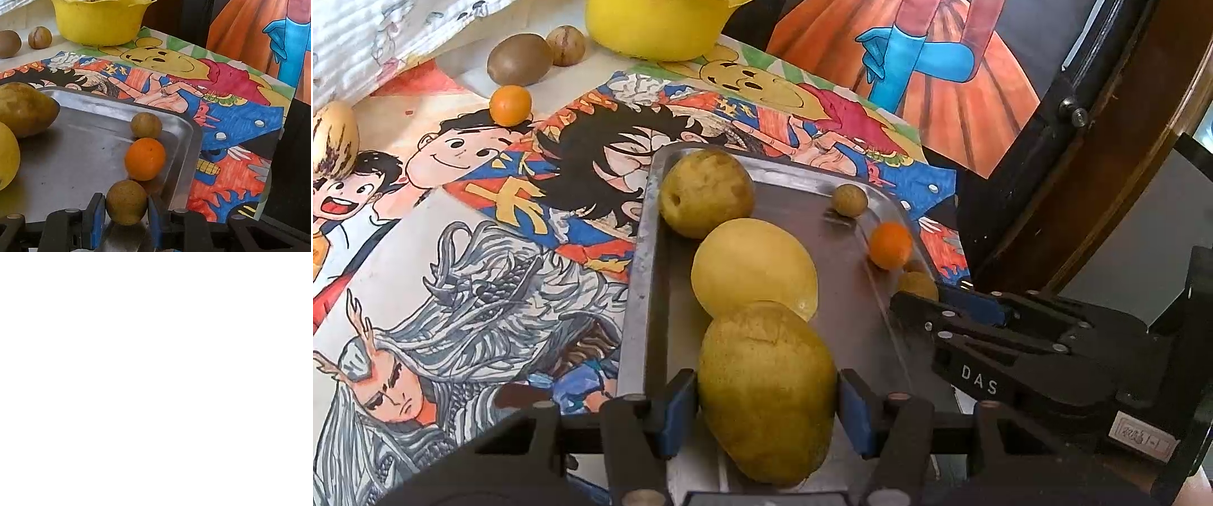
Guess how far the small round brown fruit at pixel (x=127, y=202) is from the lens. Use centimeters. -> 13.3
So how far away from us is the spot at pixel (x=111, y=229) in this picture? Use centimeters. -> 16.0
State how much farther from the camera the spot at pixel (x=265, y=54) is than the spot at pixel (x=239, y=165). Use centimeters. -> 45.5
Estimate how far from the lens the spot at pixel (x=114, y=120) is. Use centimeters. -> 27.2
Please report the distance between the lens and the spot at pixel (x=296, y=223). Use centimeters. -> 85.9
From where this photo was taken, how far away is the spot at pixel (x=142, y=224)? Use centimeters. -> 16.7
